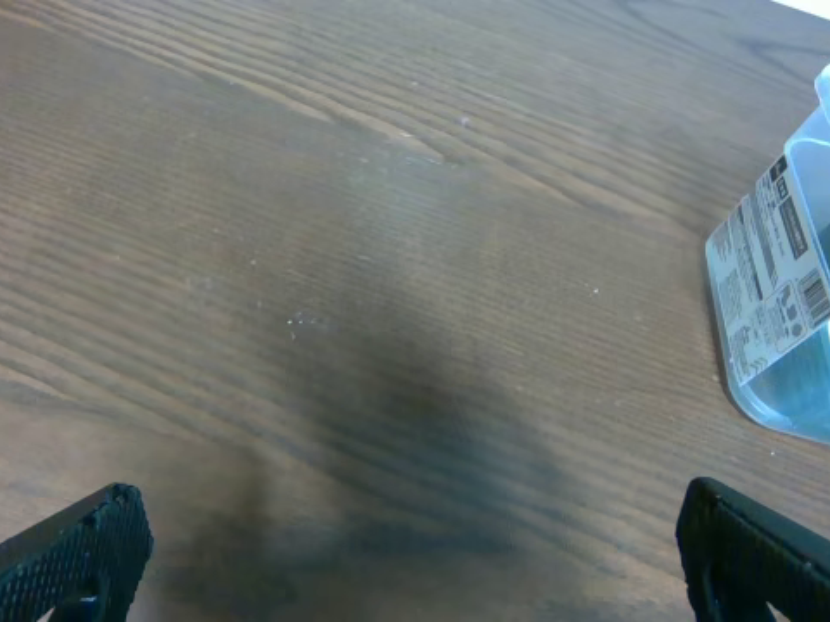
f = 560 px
Input: to point at the container @ (829, 249) how must the gripper move in left right and up down
Report lengths in centimetres. Format: JSON Use signs: + is right and up.
Output: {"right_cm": 15.6, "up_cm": 0.4}
Input: How far must the end effector move forward until its tips are level with the container @ (829, 249) (centimetres)? Format: JSON
Output: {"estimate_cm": 12.0}
